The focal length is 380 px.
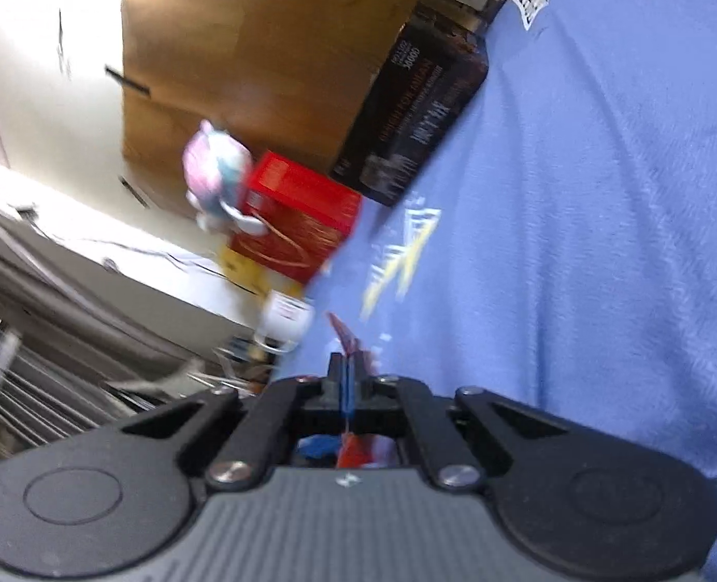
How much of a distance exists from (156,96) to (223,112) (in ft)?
0.488

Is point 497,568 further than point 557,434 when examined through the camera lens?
No

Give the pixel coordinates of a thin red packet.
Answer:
(349,339)

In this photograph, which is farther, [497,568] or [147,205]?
[147,205]

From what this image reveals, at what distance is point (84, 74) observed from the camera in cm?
55.3

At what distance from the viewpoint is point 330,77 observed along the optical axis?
0.529 metres

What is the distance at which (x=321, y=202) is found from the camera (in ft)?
2.090

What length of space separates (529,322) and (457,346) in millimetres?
54

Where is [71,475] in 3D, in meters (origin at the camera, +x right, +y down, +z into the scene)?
(-0.044, 0.030, 0.043)

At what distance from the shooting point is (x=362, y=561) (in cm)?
3.7

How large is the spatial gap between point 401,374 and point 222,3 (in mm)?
559

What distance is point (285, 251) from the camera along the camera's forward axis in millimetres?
705

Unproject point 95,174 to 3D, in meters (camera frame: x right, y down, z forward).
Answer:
(-0.681, -0.295, 0.799)

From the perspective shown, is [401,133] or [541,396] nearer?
[541,396]

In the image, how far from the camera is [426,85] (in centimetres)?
30.5

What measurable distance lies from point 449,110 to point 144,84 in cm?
58.9

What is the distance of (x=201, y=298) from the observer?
98.0 cm

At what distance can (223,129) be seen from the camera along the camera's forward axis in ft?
2.118
